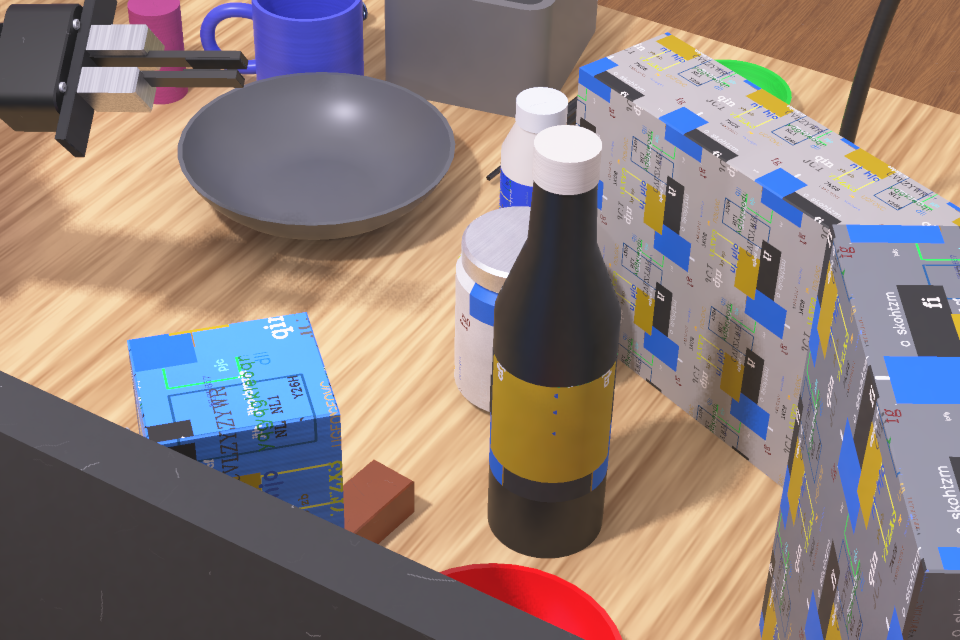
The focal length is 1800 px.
In this photo, of the bottle @ (554, 361) and the point at (232, 361), the more distant one is the bottle @ (554, 361).
In terms of distance to the camera, between the point at (788, 623) and the mug @ (296, 37) the larger belongs to the mug @ (296, 37).
The bowl @ (316, 154) has a depth from the camera of 118.6 centimetres.
Looking through the camera, the point at (429, 603) is about 46.4 centimetres away.
